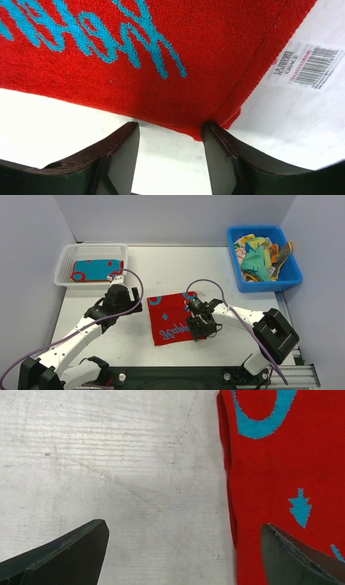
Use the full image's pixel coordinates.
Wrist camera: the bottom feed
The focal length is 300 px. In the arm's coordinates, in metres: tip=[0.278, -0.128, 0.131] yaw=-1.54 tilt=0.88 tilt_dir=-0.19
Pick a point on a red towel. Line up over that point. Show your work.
Red towel: at (329, 446)
Where the gripper would land: (154, 509)
Offset right in the picture ≈ 0.174 m
Offset up in the picture ≈ 0.062 m
Picture right, in the arm's axes = (cos(yaw), sin(yaw)) = (cos(-1.54), sin(-1.54)) = (0.031, -1.000)
Picture up, in the arm's axes = (-sin(yaw), cos(yaw)) = (1.000, 0.031)
Move = offset right · picture right + offset up · picture up = 0.174 · (0.031, -1.000) + 0.062 · (1.000, 0.031) = (0.067, -0.172) m
Goal = tip + move = (0.278, -0.128) + (0.067, -0.172) = (0.345, -0.300) m
Length of the move = √(0.067² + (-0.172)²) = 0.185 m
Lined up already (within 0.02 m)? 0.185 ≥ 0.02, so no
